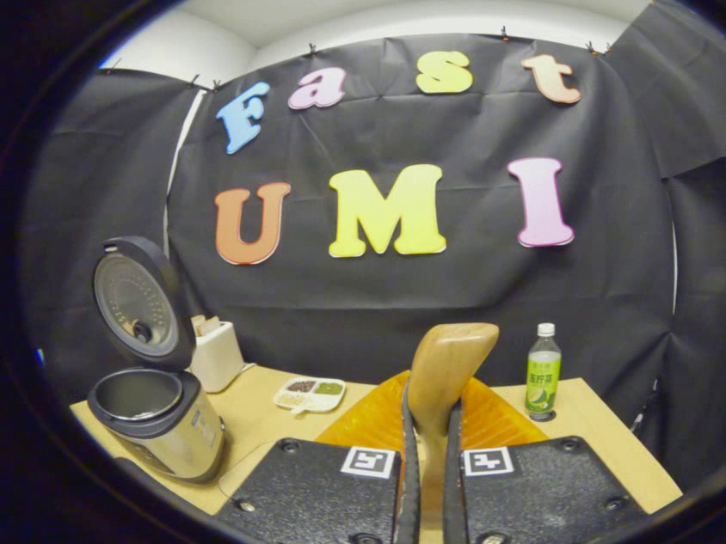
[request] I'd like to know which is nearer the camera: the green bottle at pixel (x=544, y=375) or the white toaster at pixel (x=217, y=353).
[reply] the green bottle
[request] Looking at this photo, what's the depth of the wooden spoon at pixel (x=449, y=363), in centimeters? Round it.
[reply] about 9cm
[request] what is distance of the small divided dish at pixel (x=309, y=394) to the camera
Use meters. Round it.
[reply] about 0.62m
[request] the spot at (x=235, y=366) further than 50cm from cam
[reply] yes
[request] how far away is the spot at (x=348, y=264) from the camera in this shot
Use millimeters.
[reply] about 852mm
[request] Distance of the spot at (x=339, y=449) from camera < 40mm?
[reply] no
